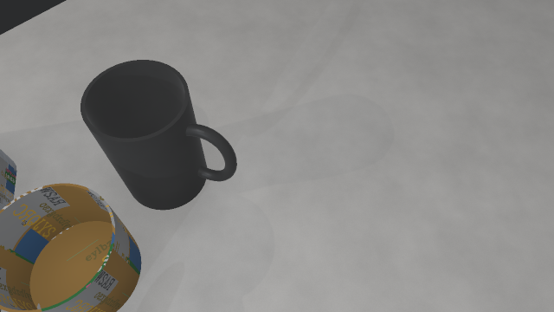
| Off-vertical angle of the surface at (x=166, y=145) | 0 degrees |
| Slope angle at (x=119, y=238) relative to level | 90 degrees |
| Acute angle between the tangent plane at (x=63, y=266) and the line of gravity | 90 degrees |
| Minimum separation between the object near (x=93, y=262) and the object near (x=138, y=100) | 2.5 cm |
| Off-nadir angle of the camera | 31 degrees |
